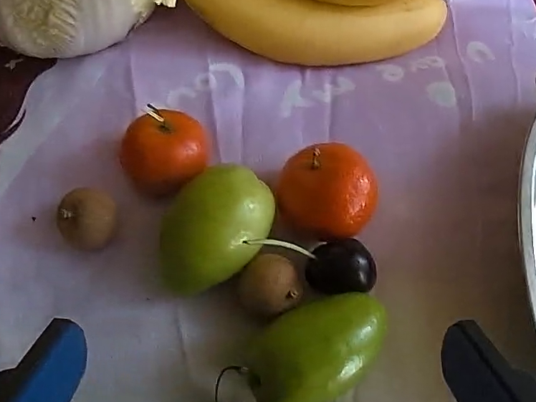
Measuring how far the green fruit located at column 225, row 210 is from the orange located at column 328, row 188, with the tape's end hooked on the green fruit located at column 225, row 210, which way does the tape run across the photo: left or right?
right
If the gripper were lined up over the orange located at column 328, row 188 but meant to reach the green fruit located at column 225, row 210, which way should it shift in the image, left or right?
left
